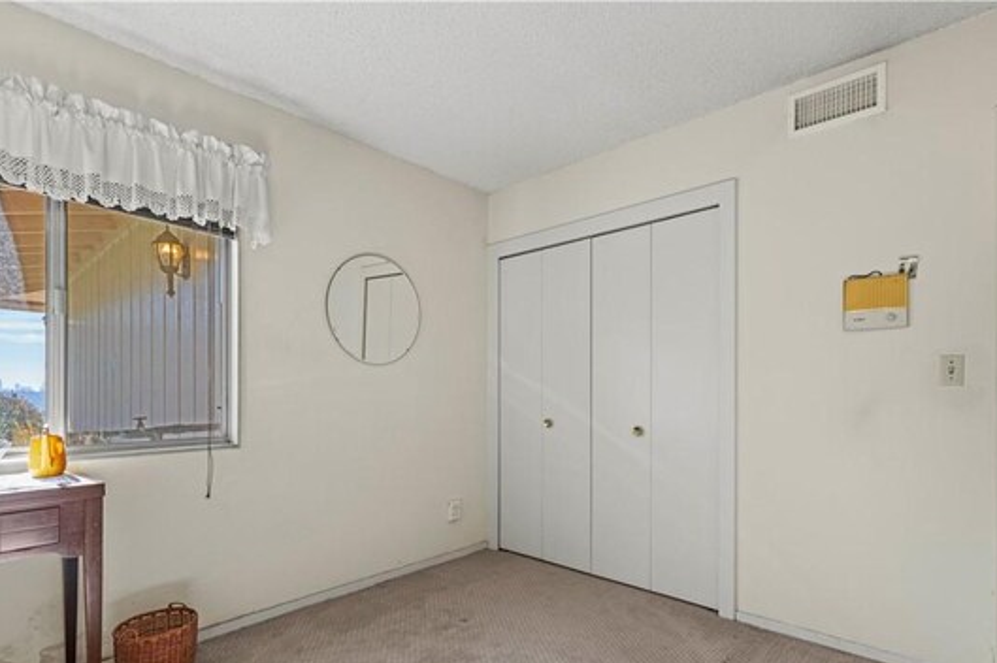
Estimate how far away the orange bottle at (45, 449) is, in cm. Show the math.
Edge pixels: (44, 426), (44, 478)
Physical span ≈ 17.3 cm
Span in pixels = 478 − 426 = 52 px
Focal length ≈ 550 px
Distance from the camera = focal length × physical span ÷ span in pixels = 550 × 17.3 ÷ 52 = 183.0 cm
